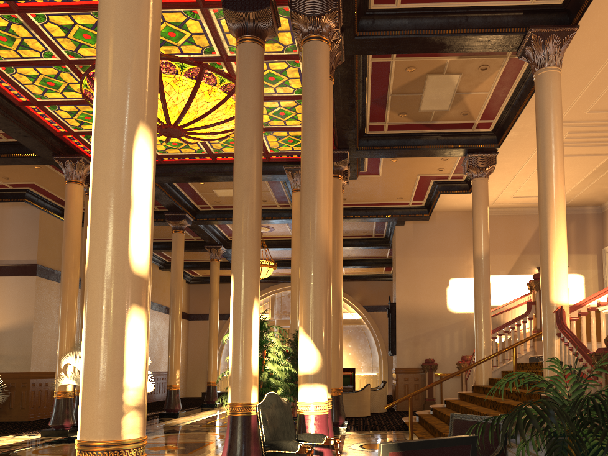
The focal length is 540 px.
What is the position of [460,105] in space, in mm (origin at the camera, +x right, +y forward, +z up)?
(2920, 10450, 2276)

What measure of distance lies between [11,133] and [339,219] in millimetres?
6572

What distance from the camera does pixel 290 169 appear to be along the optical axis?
12650 mm

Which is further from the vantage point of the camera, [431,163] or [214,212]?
[214,212]

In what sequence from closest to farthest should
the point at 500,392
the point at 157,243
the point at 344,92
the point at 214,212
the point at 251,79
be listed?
the point at 251,79, the point at 500,392, the point at 344,92, the point at 214,212, the point at 157,243

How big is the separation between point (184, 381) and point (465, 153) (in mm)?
20696

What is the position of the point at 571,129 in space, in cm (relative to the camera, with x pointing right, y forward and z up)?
(565, 1156, 209)

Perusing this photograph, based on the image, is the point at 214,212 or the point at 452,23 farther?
the point at 214,212

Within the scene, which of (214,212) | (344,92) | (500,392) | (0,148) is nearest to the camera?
(500,392)

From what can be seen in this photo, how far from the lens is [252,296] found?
6429 mm

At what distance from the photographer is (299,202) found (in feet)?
41.2

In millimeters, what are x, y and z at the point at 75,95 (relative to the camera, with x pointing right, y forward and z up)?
(-4046, 10480, 2269)

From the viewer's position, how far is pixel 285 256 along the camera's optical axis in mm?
23642

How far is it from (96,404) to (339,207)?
907 cm

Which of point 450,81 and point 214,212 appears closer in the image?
point 450,81

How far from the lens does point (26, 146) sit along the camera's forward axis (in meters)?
11.9

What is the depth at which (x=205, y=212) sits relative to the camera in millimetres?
17141

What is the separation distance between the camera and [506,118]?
35.2 feet

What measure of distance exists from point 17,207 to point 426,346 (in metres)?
12.6

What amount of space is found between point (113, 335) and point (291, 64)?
281 inches

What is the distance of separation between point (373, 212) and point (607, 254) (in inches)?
289

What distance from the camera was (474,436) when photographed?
9.12 ft

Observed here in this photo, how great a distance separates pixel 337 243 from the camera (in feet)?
37.4
